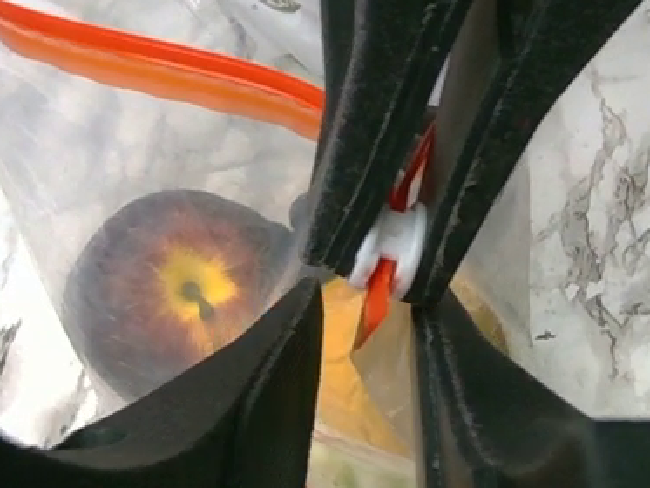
Depth of the point at (429,269) from the viewer in m? Digits only.
Answer: 0.114
camera to the point at (464,379) distance pls
[m] Digits only.
Answer: 0.093
I'd like the distance from the camera to the point at (485,14). [m] Digits only.
Answer: 0.097
